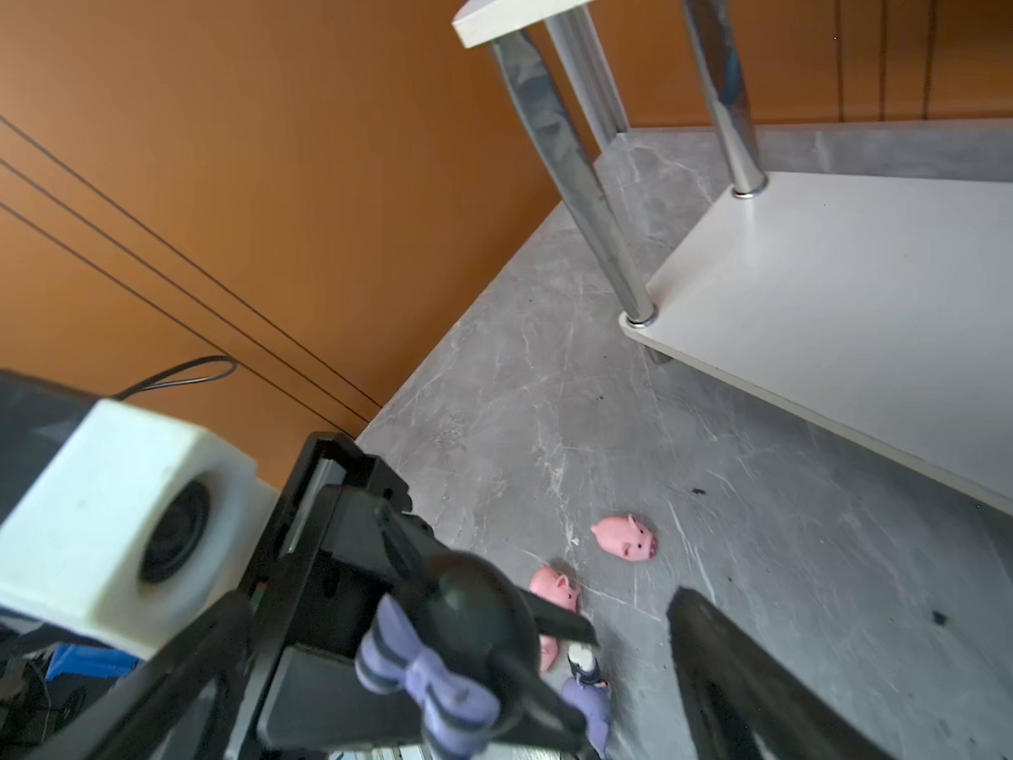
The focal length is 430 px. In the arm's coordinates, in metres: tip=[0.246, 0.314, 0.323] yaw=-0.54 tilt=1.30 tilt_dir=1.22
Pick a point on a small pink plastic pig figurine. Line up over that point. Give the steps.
Small pink plastic pig figurine: pixel (622, 536)
Going straight down, the gripper lands at: (491, 628)
Error right in the image ≈ -0.027 m (measured in the arm's xy plane; from this camera angle, the point appears right of the landing spot)
Error up in the image ≈ 0.125 m
Image right, in the arm's axes = (cos(yaw), sin(yaw)) = (cos(-0.54), sin(-0.54)) = (0.858, -0.514)
Image up, in the arm's axes = (-sin(yaw), cos(yaw)) = (0.514, 0.858)
Move = error right × image right + error up × image up = -0.027 × (0.858, -0.514) + 0.125 × (0.514, 0.858) = (0.041, 0.121) m
New position = tip + move = (0.246, 0.314) + (0.041, 0.121) = (0.287, 0.435) m
Length of the move = √(0.041² + 0.121²) = 0.128 m
Lined up to begin with (within 0.02 m)? 0.128 ≥ 0.02, so no
